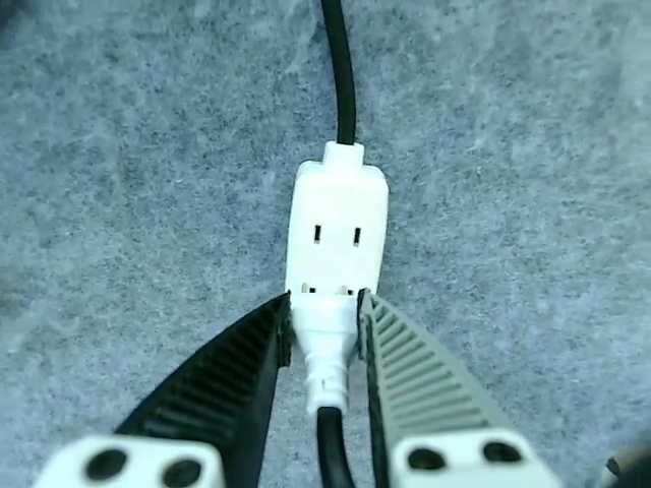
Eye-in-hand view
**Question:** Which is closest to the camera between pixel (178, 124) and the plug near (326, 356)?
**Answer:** The plug near (326, 356).

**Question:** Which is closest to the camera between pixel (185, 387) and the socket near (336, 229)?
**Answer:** Pixel (185, 387).

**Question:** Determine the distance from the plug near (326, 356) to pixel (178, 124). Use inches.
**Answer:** 3.3 inches.

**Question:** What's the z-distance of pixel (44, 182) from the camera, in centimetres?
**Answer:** 15.3 centimetres.

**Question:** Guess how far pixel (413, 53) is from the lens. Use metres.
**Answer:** 0.135 metres.

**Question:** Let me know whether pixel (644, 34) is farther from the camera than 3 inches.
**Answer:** Yes.

